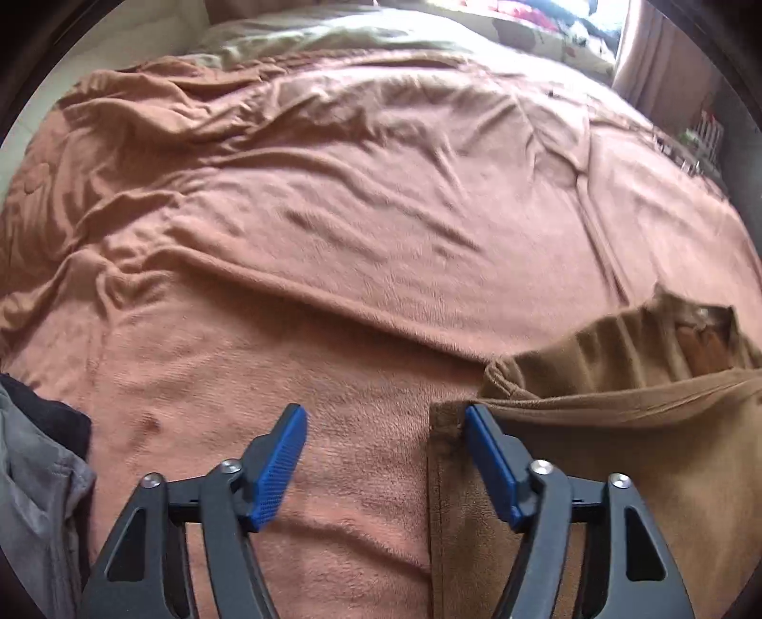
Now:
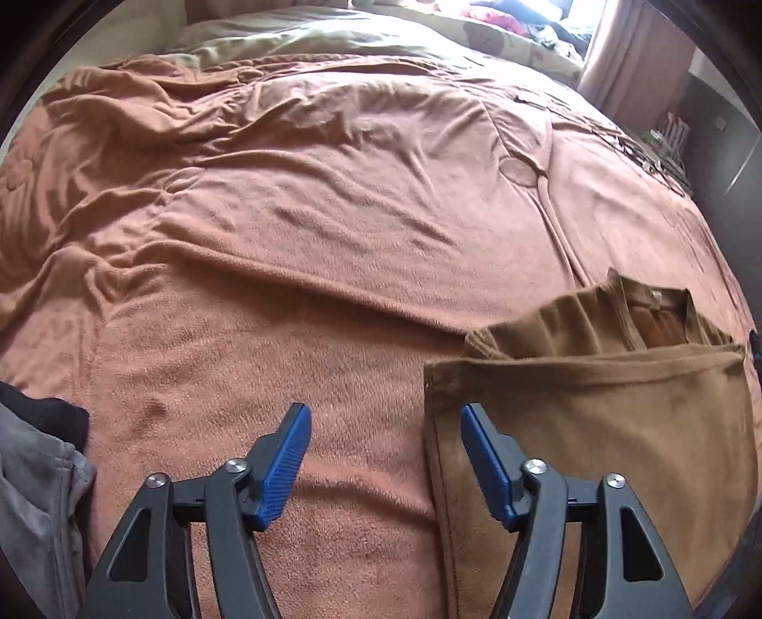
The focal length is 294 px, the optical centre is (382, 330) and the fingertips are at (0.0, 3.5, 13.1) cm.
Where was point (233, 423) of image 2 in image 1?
[223, 447]
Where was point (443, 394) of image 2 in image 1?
[448, 437]
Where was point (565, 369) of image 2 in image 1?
[595, 408]
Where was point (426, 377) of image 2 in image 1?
[431, 418]
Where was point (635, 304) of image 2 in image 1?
[680, 324]
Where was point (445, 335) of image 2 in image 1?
[464, 363]
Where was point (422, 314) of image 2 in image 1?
[438, 337]
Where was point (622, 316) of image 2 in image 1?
[667, 340]
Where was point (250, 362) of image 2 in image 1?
[245, 383]
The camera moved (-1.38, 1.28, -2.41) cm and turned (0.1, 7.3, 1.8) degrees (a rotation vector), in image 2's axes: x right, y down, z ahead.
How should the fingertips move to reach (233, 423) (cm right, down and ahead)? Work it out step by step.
Match in image 1: (223, 447)
Lens distortion: too large to triangulate
Depth by eye ≈ 13.9 cm
Right of the camera ≈ -8.1 cm
Down from the camera ≈ 5.0 cm
Offset = (right, down, depth) − fingertips = (-8.1, 5.0, 13.9) − (0.0, 3.5, 13.1) = (-8.1, 1.5, 0.8) cm
Is that point where the fingertips would close? no
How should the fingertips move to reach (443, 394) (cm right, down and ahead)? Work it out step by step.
Match in image 1: (448, 437)
Lens distortion: too large to triangulate
Depth by eye ≈ 14.7 cm
Right of the camera = (x − centre x) × depth / focal length = (443 − 382) × 14.7 / 294 = 3.0 cm
Down from the camera = (y − centre y) × depth / focal length = (394 − 330) × 14.7 / 294 = 3.2 cm
Offset = (right, down, depth) − fingertips = (3.0, 3.2, 14.7) − (0.0, 3.5, 13.1) = (3.0, -0.3, 1.6) cm
Is that point where the fingertips would close? no
